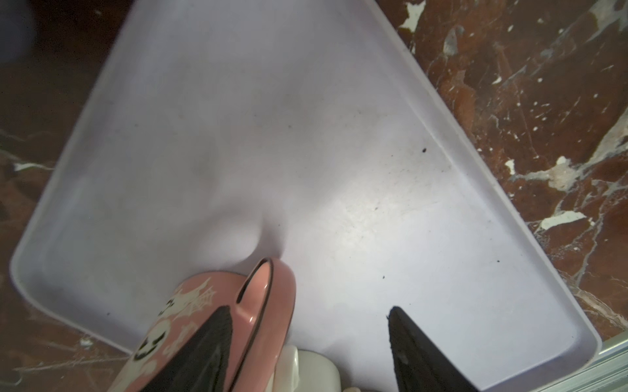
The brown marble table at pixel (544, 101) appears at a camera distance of 11.8 cm.
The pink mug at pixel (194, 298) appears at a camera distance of 13.9 cm.
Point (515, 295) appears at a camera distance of 17.0 cm.
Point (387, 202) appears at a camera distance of 13.8 cm.
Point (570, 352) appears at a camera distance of 19.4 cm.
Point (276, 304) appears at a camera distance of 10.7 cm.
